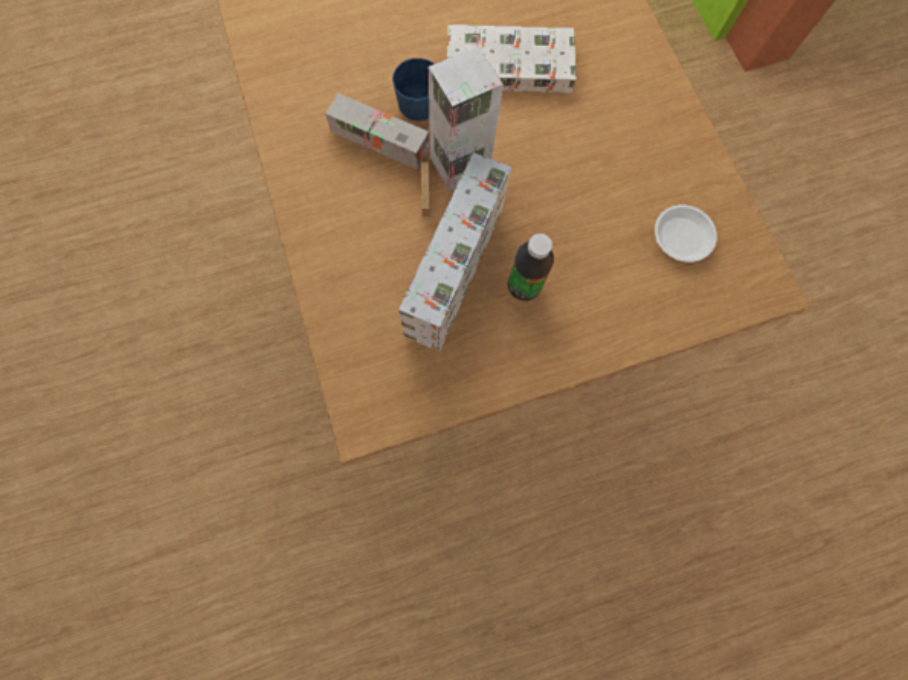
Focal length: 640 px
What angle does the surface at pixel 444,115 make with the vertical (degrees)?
0°

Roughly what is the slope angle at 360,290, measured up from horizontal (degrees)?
0°

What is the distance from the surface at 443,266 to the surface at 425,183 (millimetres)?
217 millimeters

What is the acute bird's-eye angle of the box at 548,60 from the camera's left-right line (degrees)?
2°

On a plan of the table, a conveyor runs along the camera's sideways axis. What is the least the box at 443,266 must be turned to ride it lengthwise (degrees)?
67°

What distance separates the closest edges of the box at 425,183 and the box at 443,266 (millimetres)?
44 millimeters

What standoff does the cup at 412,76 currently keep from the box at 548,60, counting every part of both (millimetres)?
18 millimeters

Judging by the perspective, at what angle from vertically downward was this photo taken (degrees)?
14°

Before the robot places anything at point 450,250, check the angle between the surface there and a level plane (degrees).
0°

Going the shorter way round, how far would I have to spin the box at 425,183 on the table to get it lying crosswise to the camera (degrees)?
88°

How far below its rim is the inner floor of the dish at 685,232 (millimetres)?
16 millimeters

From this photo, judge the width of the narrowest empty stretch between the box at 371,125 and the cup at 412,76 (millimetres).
33 millimeters

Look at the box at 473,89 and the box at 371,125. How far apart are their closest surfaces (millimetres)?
10 millimeters

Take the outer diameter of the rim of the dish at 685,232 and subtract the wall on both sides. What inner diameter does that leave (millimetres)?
89 millimeters

